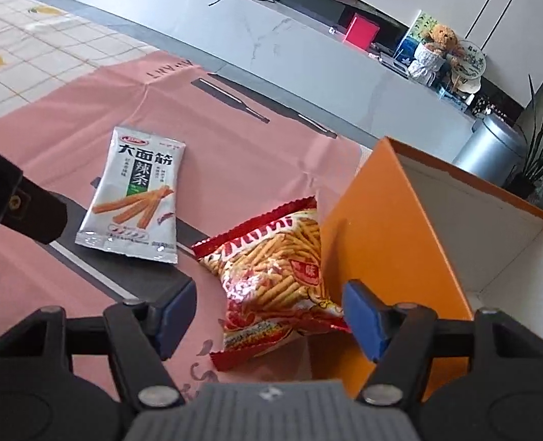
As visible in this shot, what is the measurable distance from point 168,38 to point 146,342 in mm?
1711

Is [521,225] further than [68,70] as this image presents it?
No

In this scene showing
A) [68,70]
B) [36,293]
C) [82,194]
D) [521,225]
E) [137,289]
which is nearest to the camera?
[36,293]

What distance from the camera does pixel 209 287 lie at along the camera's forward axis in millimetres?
234

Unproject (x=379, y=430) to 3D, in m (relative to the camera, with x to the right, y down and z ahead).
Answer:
(0.016, 0.031, 0.049)

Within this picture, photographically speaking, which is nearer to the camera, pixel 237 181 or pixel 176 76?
pixel 237 181

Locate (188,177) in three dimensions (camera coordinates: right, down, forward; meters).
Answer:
(-0.066, -0.034, 0.297)

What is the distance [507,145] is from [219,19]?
1.31m

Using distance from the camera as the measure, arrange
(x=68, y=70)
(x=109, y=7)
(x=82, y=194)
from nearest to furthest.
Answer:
(x=82, y=194), (x=68, y=70), (x=109, y=7)

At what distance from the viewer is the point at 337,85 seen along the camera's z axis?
5.057ft

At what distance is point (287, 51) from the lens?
1496 millimetres

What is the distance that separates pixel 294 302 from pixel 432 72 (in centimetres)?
167.2

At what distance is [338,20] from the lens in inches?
64.05

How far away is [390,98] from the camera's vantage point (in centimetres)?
152.5

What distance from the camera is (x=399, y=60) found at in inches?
63.19

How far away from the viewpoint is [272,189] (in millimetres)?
330

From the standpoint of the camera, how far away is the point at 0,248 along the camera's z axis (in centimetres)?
18.3

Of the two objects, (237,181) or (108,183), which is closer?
(108,183)

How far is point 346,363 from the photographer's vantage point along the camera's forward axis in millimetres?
190

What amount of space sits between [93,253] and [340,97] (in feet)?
4.97

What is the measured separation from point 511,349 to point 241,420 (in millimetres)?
64

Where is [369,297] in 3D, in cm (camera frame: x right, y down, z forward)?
(3.0, 2.4, 11.3)

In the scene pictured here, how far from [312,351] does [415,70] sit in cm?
163.4
